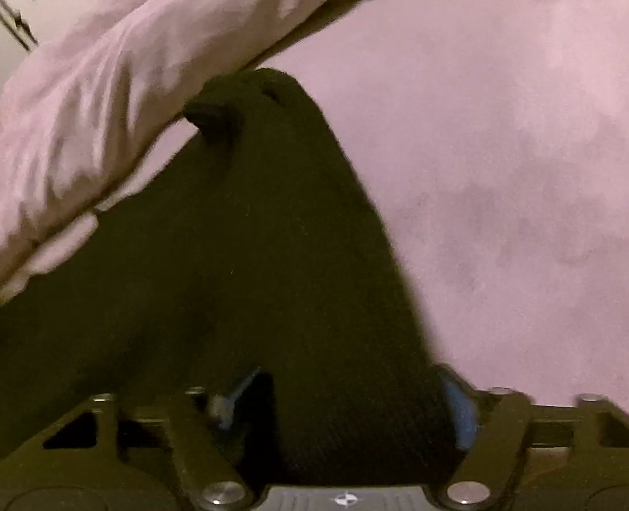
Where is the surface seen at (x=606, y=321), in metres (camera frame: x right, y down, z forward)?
(0.118, 0.026, 0.137)

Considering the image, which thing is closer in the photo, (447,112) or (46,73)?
(447,112)

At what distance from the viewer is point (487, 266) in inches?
7.04

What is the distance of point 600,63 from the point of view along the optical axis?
200 mm

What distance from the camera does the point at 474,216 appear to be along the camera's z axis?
0.195 meters

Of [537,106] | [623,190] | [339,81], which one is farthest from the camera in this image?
[339,81]

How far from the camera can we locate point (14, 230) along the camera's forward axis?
43.4cm

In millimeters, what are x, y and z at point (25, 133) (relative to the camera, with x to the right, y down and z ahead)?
(-396, -169, 448)

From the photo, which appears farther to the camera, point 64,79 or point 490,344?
point 64,79

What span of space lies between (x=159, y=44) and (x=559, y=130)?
14.95 inches

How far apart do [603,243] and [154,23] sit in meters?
0.440

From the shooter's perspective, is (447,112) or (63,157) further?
(63,157)

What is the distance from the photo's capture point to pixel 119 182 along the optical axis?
17.81 inches

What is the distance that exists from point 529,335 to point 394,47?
0.861ft

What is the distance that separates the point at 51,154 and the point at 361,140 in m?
0.377

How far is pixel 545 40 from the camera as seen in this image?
0.230m

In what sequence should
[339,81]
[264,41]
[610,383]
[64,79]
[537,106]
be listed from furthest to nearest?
1. [64,79]
2. [264,41]
3. [339,81]
4. [537,106]
5. [610,383]

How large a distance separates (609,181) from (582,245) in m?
0.041

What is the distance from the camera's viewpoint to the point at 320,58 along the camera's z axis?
35.8 centimetres

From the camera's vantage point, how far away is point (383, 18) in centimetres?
34.9

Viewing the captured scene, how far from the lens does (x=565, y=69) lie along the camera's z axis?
20.9cm

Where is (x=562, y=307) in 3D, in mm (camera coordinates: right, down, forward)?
(103, 21, 151)

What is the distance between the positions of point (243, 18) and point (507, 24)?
0.253 meters
